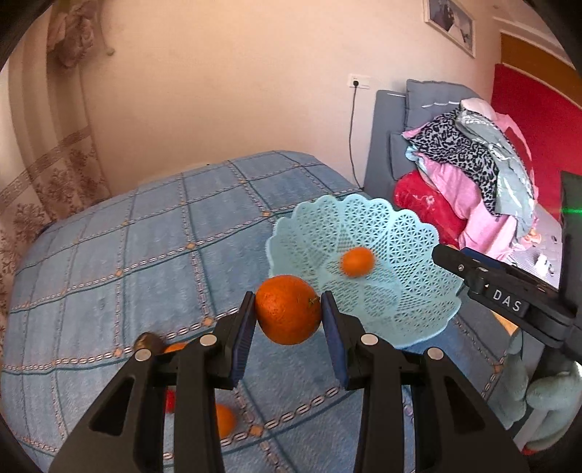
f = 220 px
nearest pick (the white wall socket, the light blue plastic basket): the light blue plastic basket
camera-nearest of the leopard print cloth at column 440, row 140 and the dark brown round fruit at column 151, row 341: the dark brown round fruit
